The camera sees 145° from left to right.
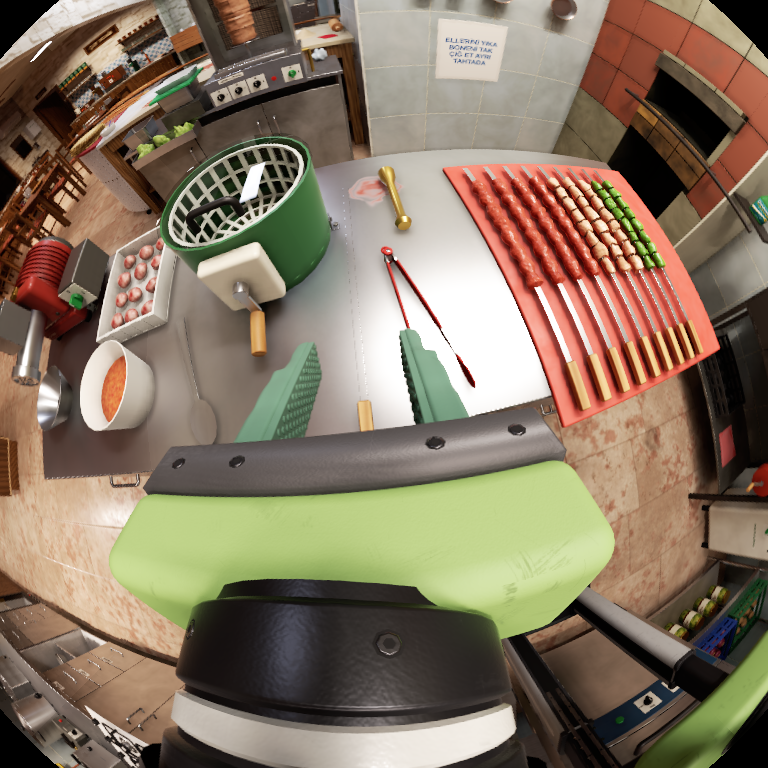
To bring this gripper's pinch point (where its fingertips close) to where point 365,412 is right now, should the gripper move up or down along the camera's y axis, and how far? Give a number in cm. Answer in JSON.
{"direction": "down", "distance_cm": 5.9}

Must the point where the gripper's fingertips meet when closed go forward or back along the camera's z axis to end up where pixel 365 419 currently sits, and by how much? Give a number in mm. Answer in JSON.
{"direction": "forward", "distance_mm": 241}

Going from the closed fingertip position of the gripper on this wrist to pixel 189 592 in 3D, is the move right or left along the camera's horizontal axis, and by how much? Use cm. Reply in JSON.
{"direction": "left", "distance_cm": 2.1}

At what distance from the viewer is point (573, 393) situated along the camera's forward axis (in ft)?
1.375

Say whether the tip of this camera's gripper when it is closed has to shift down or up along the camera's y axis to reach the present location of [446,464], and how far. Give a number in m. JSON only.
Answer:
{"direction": "down", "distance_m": 0.036}

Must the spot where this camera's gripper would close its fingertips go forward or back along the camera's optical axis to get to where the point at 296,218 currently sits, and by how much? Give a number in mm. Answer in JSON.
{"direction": "forward", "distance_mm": 193}

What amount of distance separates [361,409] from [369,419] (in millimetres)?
18

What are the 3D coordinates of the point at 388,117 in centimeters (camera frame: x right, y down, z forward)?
(2.9, -171.2, 141.7)

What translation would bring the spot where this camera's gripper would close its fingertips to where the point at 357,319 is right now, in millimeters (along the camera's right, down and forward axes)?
(-27, -84, 288)

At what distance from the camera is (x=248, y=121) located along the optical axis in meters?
1.050

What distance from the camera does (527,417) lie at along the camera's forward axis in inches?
2.85

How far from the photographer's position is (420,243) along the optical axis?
0.504 meters

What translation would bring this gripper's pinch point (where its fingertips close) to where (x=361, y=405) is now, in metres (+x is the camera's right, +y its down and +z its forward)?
(-0.017, 0.049, 0.246)

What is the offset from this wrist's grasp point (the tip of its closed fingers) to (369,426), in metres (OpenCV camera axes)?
(-0.005, 0.078, 0.239)

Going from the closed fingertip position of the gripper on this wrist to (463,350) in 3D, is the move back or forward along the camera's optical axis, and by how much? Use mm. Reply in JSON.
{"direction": "forward", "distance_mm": 271}

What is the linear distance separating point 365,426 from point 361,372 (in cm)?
8.3

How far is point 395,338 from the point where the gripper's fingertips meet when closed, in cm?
28.7

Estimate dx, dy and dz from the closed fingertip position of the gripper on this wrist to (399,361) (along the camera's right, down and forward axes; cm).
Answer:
(3.9, -1.5, 27.2)

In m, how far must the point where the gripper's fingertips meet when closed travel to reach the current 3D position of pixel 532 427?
0.130
